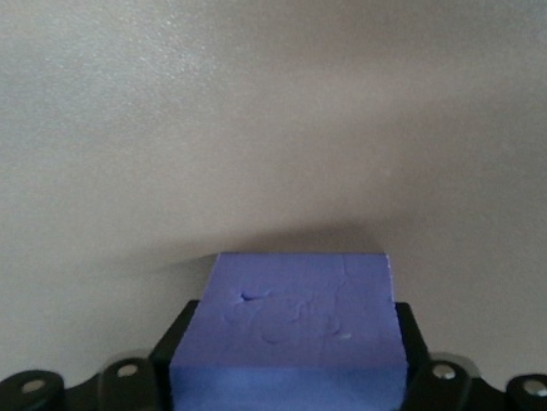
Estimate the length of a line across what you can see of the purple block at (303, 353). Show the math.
Real size: about 5.7 cm
Opposite edges: (175, 353), (403, 353)
Apparent size = 403 - 175 = 228 px
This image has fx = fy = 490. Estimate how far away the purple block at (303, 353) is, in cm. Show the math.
Distance from the camera = focal length * real size / apparent size = 490 * 5.7 / 228 = 12.2 cm
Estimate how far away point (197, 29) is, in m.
0.151
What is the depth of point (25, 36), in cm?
15.1
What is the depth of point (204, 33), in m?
0.151
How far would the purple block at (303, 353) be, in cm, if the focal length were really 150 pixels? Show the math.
Distance from the camera = focal length * real size / apparent size = 150 * 5.7 / 228 = 3.8 cm
